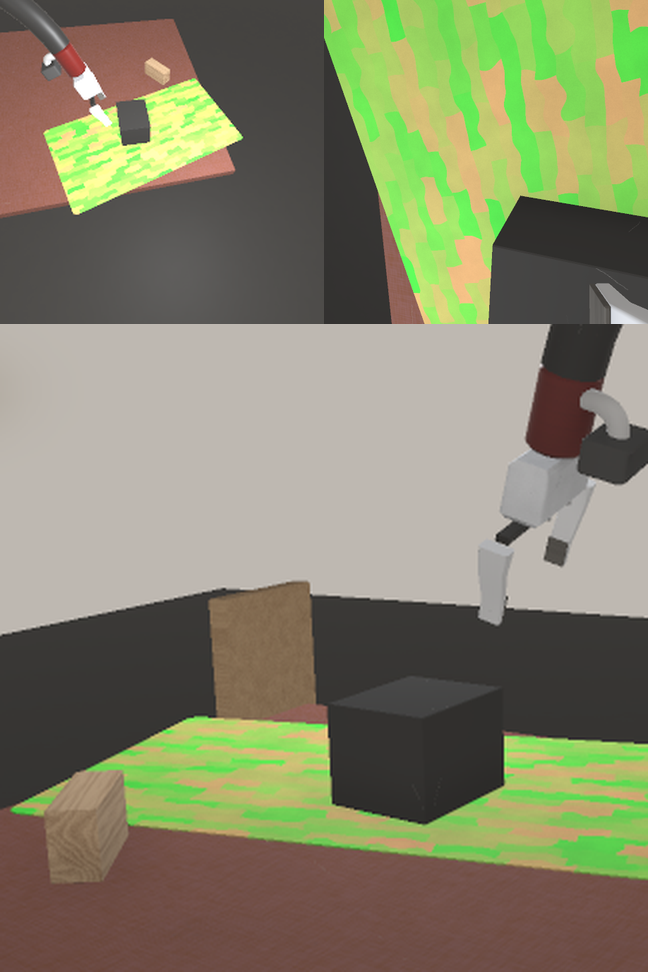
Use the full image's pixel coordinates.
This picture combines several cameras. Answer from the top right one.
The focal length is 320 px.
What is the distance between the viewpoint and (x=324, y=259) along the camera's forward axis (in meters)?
1.488

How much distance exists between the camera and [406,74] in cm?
27.1

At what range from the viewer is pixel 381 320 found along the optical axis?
1493 mm

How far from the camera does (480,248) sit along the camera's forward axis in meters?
0.301

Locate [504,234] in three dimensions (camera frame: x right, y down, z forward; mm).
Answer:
(12, 48, 212)

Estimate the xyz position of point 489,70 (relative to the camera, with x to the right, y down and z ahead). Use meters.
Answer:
(0.003, -0.070, 0.247)

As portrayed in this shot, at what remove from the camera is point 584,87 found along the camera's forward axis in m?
0.228

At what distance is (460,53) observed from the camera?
251 millimetres

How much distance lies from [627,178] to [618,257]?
0.071 m

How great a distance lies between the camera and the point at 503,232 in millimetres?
214

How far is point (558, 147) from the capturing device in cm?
24.7

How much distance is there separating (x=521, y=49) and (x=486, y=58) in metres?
0.028

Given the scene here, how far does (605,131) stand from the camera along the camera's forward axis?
0.761 ft

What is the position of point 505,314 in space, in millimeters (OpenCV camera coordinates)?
(13, 102, 213)

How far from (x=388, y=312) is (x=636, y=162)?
1503mm
